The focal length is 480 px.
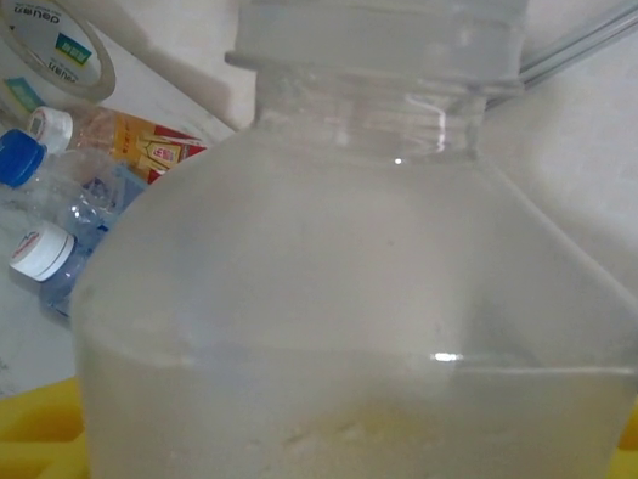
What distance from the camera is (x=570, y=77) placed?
70.3cm

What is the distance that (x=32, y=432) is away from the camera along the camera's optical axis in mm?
65

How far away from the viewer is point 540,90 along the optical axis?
0.722 m

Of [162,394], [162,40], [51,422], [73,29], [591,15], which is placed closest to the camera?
[162,394]

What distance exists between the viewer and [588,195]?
0.649 m

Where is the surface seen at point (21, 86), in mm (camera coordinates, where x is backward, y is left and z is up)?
(-314, 198, 101)

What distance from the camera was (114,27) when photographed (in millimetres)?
493

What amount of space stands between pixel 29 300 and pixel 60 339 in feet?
0.097

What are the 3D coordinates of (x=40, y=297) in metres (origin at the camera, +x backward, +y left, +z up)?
(-0.290, 0.169, -0.035)

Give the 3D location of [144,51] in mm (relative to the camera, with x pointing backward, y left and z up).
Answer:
(-528, 196, 210)

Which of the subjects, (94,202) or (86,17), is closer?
(94,202)

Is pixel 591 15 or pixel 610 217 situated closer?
pixel 610 217

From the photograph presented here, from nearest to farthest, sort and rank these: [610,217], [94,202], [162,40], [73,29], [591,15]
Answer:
[94,202]
[73,29]
[162,40]
[610,217]
[591,15]

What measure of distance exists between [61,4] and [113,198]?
0.571ft

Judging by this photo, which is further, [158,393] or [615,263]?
[615,263]

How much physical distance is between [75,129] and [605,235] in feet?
2.069

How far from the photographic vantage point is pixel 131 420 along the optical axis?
4.7cm

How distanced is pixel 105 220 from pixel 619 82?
2.321 feet

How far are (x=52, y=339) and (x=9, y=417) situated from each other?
25.3cm

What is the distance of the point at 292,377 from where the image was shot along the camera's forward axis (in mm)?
43

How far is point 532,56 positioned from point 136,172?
2.060 feet

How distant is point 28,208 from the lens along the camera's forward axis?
1.028 feet

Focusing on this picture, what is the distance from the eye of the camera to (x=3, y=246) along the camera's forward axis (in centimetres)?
28.6
